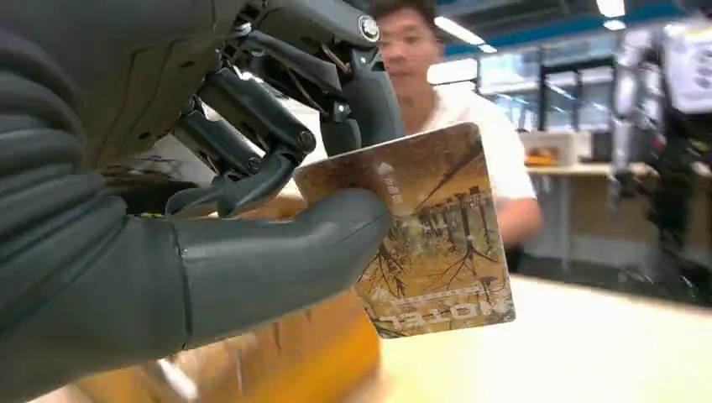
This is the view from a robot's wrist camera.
From where this photo was taken, how far away is the spot at pixel x=507, y=332 (m)?
0.355
distance from camera to the spot at pixel x=485, y=342 (m)?
0.339
If I'm looking through this camera, how far away is the spot at pixel x=372, y=349 (m)?
0.308
For this image, determine the depth of the spot at pixel x=337, y=315. Report lengths in m.
0.271
Measure the straight-line distance from the spot at pixel x=507, y=332 to the spot at pixel x=485, y=342. Report lengths in m.
0.032
The spot at pixel x=337, y=315 is how far from the spot at pixel x=372, y=349 (m)?
0.061
